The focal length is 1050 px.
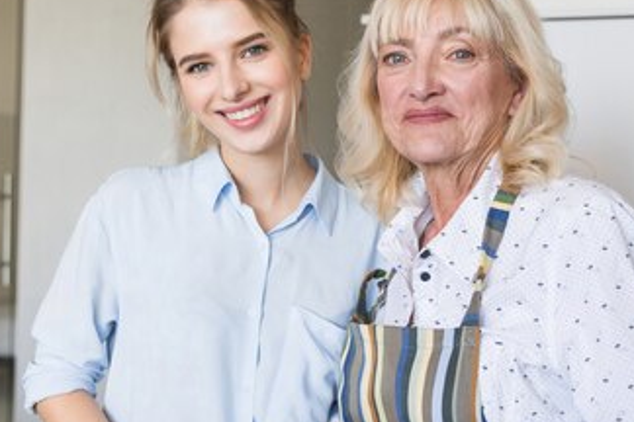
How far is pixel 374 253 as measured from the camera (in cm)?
143

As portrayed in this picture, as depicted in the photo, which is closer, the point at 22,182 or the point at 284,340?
the point at 284,340

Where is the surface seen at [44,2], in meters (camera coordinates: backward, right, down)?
(-3.75, -0.95, -0.72)

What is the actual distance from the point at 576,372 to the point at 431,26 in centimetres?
47

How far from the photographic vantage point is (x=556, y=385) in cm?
108

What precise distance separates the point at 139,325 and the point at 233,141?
265 mm

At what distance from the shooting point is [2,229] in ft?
12.4

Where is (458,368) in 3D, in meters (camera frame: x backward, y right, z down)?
(-1.13, 0.15, 0.17)

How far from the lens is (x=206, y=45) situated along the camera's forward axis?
53.6 inches

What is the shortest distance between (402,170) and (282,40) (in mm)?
240

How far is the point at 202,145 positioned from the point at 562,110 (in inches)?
20.7

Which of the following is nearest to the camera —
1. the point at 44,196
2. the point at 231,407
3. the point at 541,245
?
the point at 541,245

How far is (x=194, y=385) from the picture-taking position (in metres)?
1.32

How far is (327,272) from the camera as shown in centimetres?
139

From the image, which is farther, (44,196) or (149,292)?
(44,196)

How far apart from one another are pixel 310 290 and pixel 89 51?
98.6 inches

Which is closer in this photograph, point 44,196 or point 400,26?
point 400,26

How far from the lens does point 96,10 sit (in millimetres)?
3633

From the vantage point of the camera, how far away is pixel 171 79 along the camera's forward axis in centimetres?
153

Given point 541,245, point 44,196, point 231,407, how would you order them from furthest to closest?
1. point 44,196
2. point 231,407
3. point 541,245

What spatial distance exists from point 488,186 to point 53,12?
9.20 ft

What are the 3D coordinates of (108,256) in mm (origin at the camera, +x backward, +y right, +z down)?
(-1394, -273, 61)

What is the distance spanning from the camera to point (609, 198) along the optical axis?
3.69 feet
